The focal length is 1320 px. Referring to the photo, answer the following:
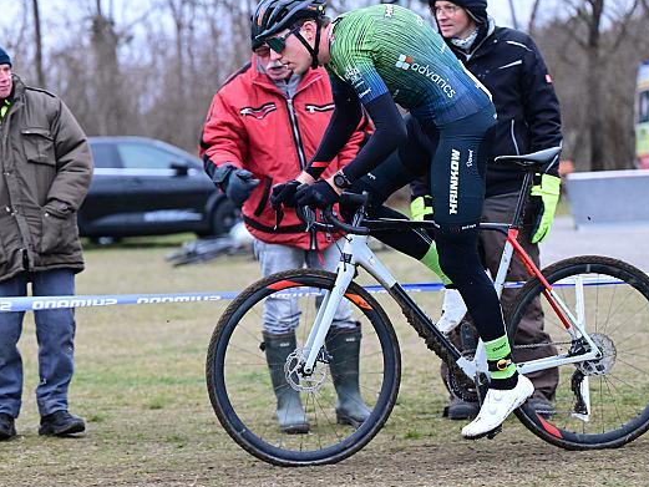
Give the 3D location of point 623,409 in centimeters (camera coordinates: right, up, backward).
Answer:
(133, -73, -584)

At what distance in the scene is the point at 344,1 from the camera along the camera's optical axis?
118ft

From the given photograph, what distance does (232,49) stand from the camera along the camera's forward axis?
3690 cm

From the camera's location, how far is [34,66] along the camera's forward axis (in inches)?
1436

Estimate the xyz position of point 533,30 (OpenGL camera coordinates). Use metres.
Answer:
(7.12, 7.24, -44.67)

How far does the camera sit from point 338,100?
18.4ft

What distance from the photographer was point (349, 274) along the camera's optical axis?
5.58m

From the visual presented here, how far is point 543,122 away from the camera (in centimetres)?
640

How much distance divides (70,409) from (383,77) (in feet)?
10.6

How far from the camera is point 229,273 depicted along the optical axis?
16.4m

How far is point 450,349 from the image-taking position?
5.67 metres

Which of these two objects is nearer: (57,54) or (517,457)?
(517,457)

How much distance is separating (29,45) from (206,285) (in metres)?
24.0

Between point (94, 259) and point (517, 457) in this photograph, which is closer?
point (517, 457)

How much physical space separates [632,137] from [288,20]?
39014 mm

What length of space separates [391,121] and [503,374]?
4.03 feet

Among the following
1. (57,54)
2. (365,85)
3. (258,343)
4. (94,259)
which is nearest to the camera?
(365,85)

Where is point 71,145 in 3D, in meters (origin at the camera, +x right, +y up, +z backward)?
(-1.31, 0.51, -6.86)

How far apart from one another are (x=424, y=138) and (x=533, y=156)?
0.48 m

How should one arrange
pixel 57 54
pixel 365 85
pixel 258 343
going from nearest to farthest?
pixel 365 85, pixel 258 343, pixel 57 54

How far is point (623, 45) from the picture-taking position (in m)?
43.8

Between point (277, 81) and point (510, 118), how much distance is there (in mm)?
1155
